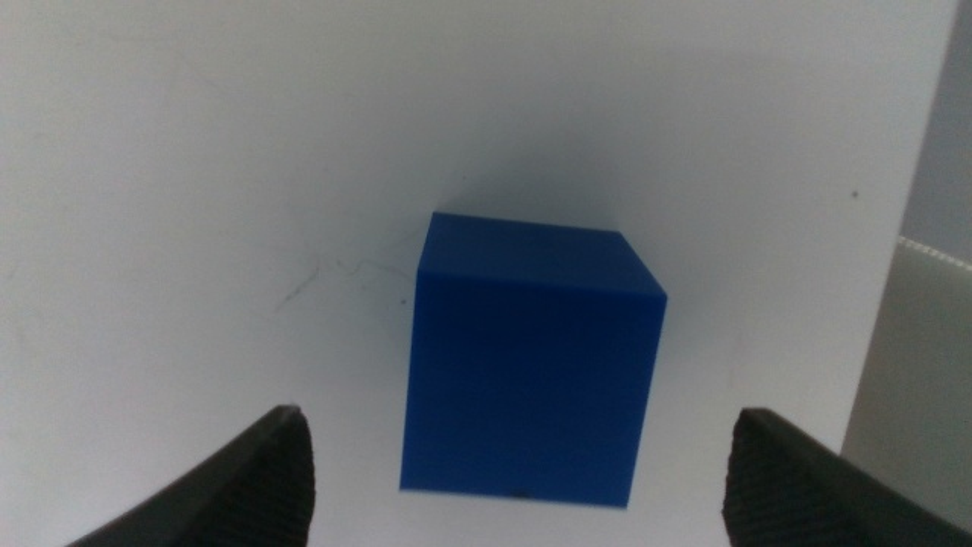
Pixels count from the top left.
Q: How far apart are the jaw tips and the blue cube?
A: ~2.4 cm
